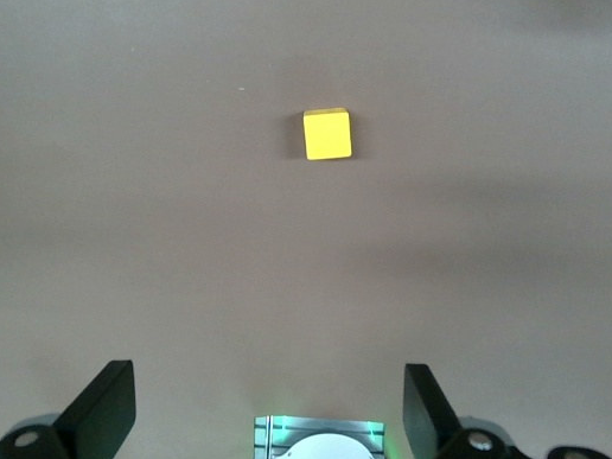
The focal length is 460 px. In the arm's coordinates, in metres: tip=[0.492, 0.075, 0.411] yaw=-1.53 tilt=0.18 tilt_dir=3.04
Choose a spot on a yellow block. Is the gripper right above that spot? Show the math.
Yellow block: pixel (326, 126)
Spot straight below the gripper: (299, 159)
Error right in the picture ≈ 0.031 m
Error up in the picture ≈ 0.046 m
Picture right, in the arm's axes = (cos(yaw), sin(yaw)) = (cos(-1.53), sin(-1.53)) = (0.041, -0.999)
Picture up, in the arm's axes = (-sin(yaw), cos(yaw)) = (0.999, 0.041)
Move = error right × picture right + error up × picture up = 0.031 × (0.041, -0.999) + 0.046 × (0.999, 0.041) = (0.047, -0.029) m
Goal = tip + move = (0.492, 0.075) + (0.047, -0.029) = (0.539, 0.046) m
Distance to move = √(0.047² + (-0.029)²) = 0.055 m
Lined up (within 0.02 m)? 0.055 ≥ 0.02, so no
